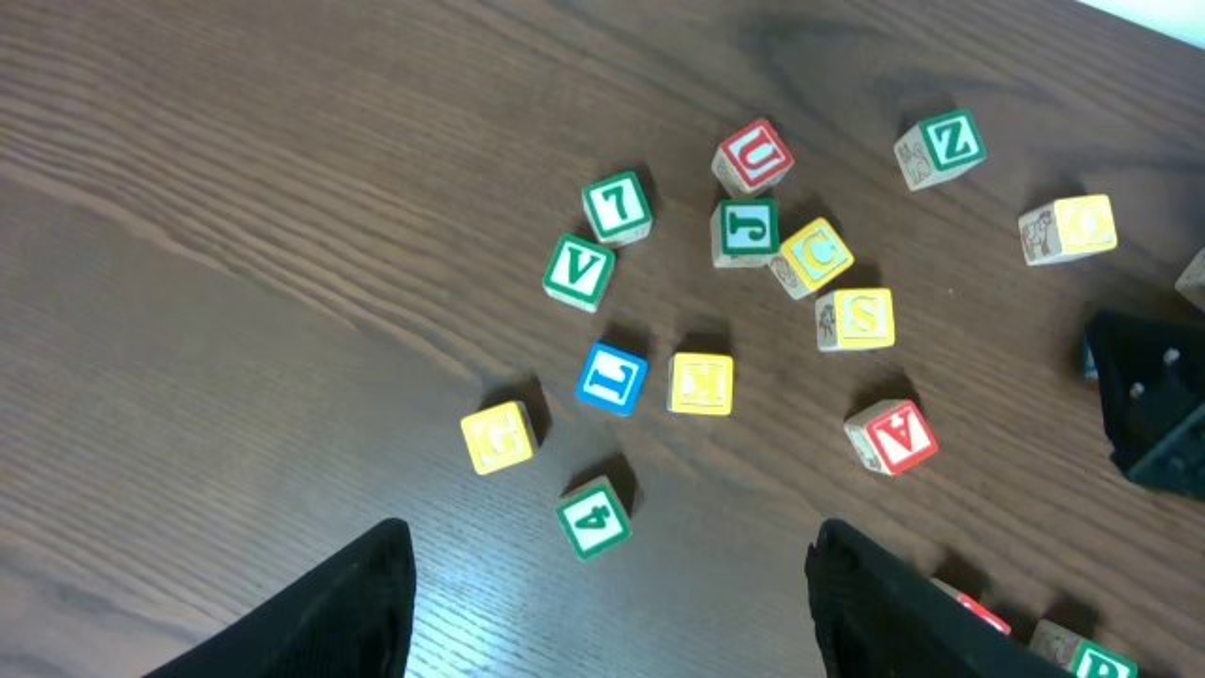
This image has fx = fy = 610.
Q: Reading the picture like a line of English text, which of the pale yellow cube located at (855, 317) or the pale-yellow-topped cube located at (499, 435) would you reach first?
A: the pale-yellow-topped cube
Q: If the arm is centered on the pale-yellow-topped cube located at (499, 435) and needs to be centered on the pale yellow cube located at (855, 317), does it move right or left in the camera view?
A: right
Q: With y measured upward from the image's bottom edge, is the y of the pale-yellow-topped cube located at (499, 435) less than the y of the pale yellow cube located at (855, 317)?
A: yes
